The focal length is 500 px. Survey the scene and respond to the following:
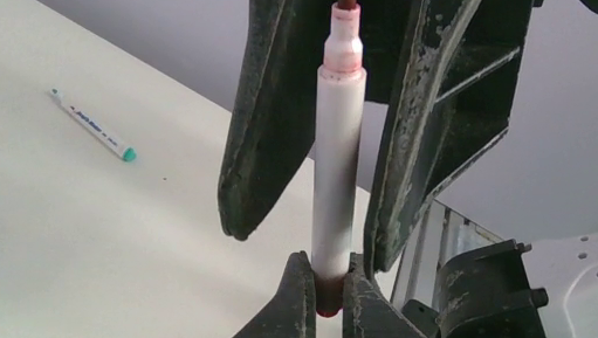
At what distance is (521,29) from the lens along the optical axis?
0.442ft

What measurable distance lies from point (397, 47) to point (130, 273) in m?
0.307

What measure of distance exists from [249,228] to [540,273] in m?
0.276

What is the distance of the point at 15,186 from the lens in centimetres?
41.2

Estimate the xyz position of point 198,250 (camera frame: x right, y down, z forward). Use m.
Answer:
(-0.085, 0.071, 0.434)

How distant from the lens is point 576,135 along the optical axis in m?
0.575

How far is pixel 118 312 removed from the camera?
0.359 m

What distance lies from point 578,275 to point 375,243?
0.882ft

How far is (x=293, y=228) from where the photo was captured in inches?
19.91

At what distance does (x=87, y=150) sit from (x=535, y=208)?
0.527 meters

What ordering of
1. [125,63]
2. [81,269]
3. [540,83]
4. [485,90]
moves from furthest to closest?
[125,63], [540,83], [81,269], [485,90]

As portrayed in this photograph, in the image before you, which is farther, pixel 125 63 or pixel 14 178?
pixel 125 63

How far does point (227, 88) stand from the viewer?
2.217ft

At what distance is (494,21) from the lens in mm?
136

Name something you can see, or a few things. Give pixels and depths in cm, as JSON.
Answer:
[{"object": "red pen", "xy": [336, 147], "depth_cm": 10.5}]

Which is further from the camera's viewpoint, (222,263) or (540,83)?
(540,83)

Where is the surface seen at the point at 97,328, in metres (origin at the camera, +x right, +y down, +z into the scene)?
(-0.136, 0.108, 0.344)

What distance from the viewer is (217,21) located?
642mm
